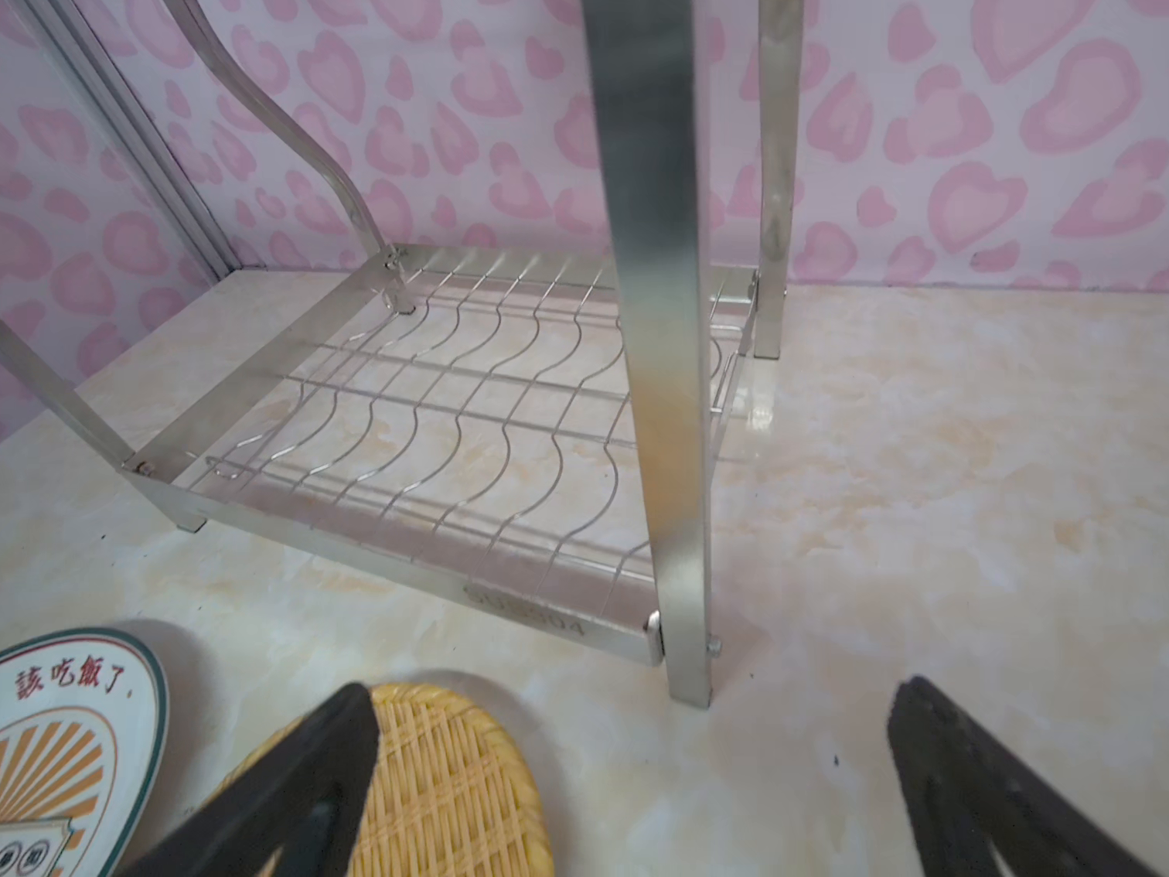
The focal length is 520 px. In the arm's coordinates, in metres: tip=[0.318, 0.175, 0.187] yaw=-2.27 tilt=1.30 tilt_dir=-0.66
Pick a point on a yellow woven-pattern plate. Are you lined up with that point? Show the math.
Yellow woven-pattern plate: pixel (450, 817)
Spot straight below the gripper: below the image
Error right in the image ≈ -0.105 m
Error up in the image ≈ 0.023 m
Image right, in the arm's axes = (cos(yaw), sin(yaw)) = (cos(-2.27), sin(-2.27)) = (-0.644, -0.765)
Image up, in the arm's axes = (-sin(yaw), cos(yaw)) = (0.765, -0.644)
Move = error right × image right + error up × image up = -0.105 × (-0.644, -0.765) + 0.023 × (0.765, -0.644) = (0.085, 0.066) m
Goal = tip + move = (0.318, 0.175) + (0.085, 0.066) = (0.403, 0.241) m
Distance to move = √(0.085² + 0.066²) = 0.108 m
Lined up (within 0.02 m)? 0.108 ≥ 0.02, so no
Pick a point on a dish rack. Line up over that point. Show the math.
Dish rack: pixel (414, 440)
Spot straight below the gripper: below the image
Error right in the image ≈ -0.202 m
Error up in the image ≈ 0.263 m
Image right, in the arm's axes = (cos(yaw), sin(yaw)) = (cos(-2.27), sin(-2.27)) = (-0.644, -0.765)
Image up, in the arm's axes = (-sin(yaw), cos(yaw)) = (0.765, -0.644)
Move = error right × image right + error up × image up = -0.202 × (-0.644, -0.765) + 0.263 × (0.765, -0.644) = (0.331, -0.015) m
Goal = tip + move = (0.318, 0.175) + (0.331, -0.015) = (0.649, 0.160) m
Distance to move = √(0.331² + (-0.015)²) = 0.331 m
Lined up before moving (within 0.02 m)? 0.331 ≥ 0.02, so no
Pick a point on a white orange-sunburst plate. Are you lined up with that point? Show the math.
White orange-sunburst plate: pixel (27, 749)
Spot straight below the gripper: below the image
Error right in the image ≈ -0.359 m
Error up in the image ≈ 0.057 m
Image right, in the arm's axes = (cos(yaw), sin(yaw)) = (cos(-2.27), sin(-2.27)) = (-0.644, -0.765)
Image up, in the arm's axes = (-sin(yaw), cos(yaw)) = (0.765, -0.644)
Move = error right × image right + error up × image up = -0.359 × (-0.644, -0.765) + 0.057 × (0.765, -0.644) = (0.275, 0.238) m
Goal = tip + move = (0.318, 0.175) + (0.275, 0.238) = (0.593, 0.413) m
Distance to move = √(0.275² + 0.238²) = 0.364 m
Lined up (within 0.02 m)? 0.364 ≥ 0.02, so no
